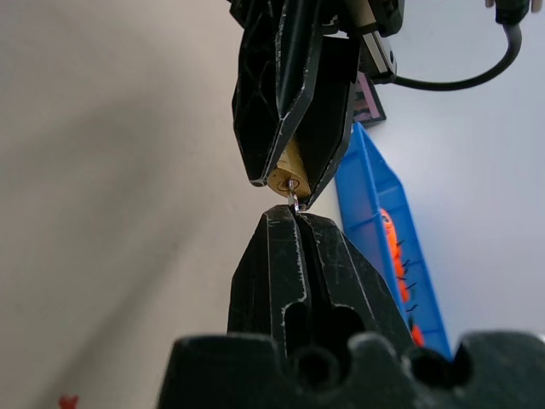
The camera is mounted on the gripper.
Distance from point (198, 239) to point (276, 262) (inches)? Leave out the unit.
6

What distance separates point (198, 239) from the camera (inches)? Leave out the unit.
8

Distance between point (384, 171) and point (285, 75) please
In inches, please. Leave out the unit.
21

